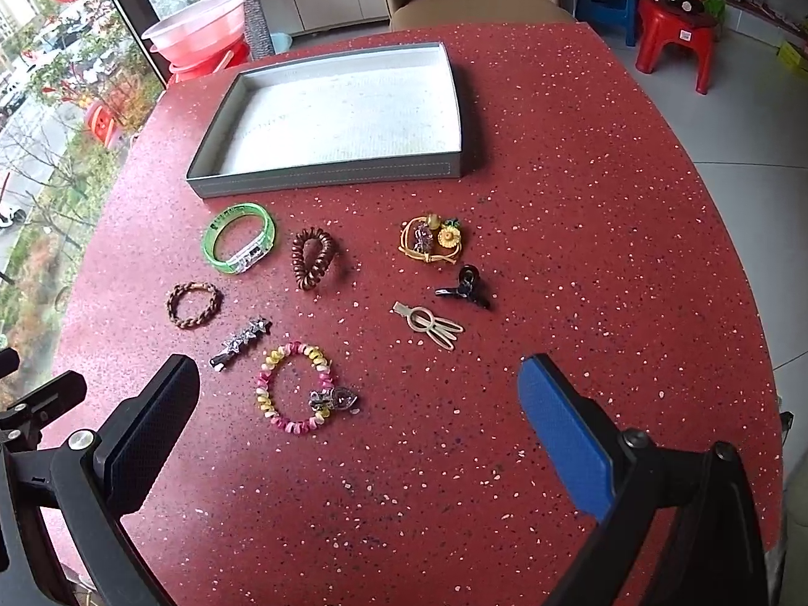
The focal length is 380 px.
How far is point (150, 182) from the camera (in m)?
0.458
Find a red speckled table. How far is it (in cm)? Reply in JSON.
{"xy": [584, 212], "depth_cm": 30.4}
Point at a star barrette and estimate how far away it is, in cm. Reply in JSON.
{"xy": [239, 345], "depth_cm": 30.1}
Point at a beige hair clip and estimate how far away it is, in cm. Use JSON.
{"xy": [427, 324], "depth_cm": 28.1}
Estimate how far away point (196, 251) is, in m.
0.374
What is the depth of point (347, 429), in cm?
25.4
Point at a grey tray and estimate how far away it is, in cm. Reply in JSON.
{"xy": [331, 178], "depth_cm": 36.8}
